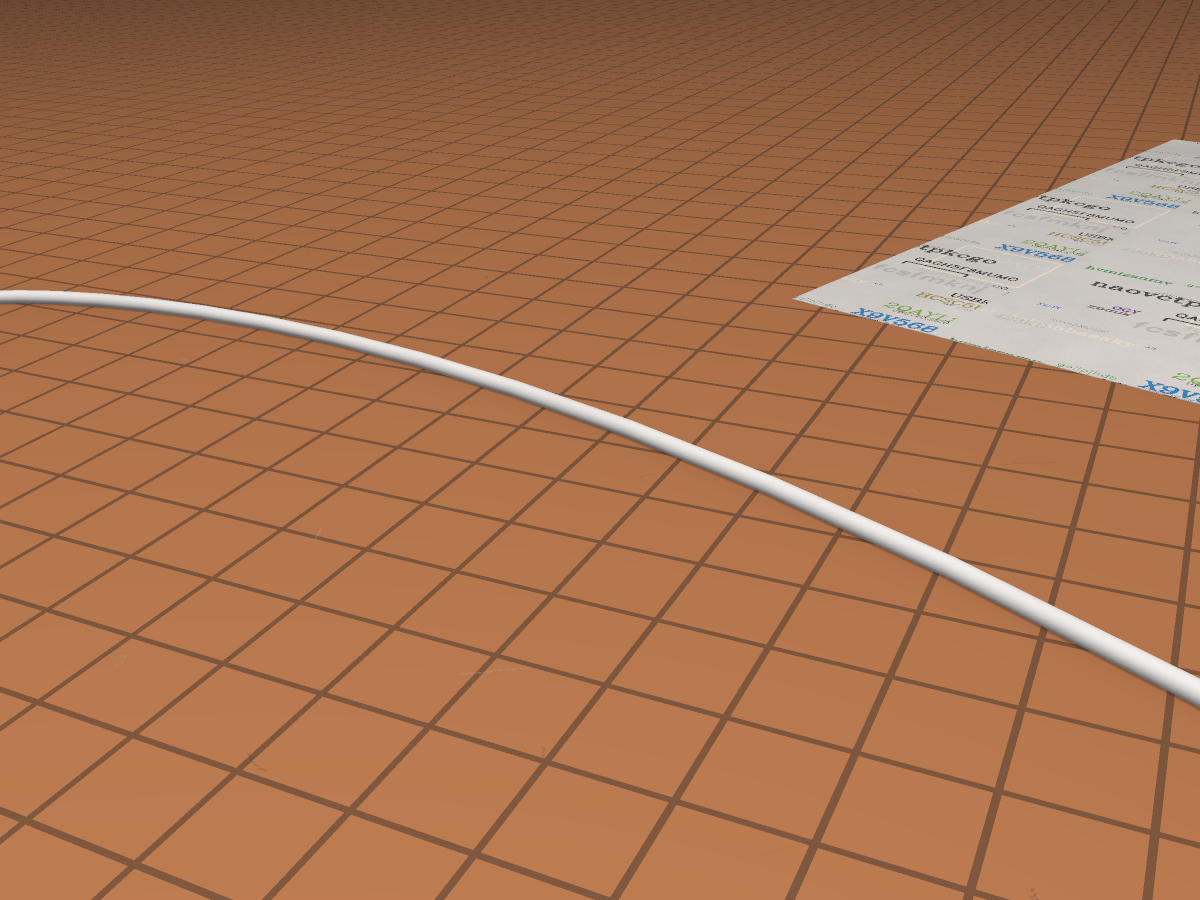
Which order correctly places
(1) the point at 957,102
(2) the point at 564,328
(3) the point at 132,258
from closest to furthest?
(2) the point at 564,328 → (3) the point at 132,258 → (1) the point at 957,102

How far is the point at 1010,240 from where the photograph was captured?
44.1 centimetres

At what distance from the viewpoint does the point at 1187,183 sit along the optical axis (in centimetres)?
50.6

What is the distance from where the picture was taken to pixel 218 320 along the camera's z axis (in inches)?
15.14

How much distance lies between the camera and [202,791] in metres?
0.192

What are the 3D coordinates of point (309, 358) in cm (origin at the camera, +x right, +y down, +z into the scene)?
(-8.3, -2.6, 35.6)

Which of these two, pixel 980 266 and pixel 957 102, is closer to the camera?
pixel 980 266

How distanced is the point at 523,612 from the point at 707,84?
1.897 feet

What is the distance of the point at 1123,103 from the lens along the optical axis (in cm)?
66.2

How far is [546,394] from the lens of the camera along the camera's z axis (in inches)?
12.50

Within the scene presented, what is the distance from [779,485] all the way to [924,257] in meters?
0.188

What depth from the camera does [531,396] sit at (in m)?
0.320

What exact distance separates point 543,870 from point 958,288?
0.904ft

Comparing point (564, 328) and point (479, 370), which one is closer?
point (479, 370)

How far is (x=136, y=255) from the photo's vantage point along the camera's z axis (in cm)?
45.5

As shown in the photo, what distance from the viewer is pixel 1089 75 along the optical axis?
741 mm

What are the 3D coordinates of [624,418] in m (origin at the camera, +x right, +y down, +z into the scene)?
(0.006, -0.008, 0.303)

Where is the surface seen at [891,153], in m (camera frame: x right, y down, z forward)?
(0.134, -0.136, 0.570)

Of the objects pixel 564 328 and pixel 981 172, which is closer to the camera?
pixel 564 328

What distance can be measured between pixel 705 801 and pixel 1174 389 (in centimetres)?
19.9

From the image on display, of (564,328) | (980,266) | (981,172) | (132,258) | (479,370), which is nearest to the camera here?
(479,370)

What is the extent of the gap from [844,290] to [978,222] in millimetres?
97

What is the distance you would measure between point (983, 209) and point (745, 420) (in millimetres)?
221
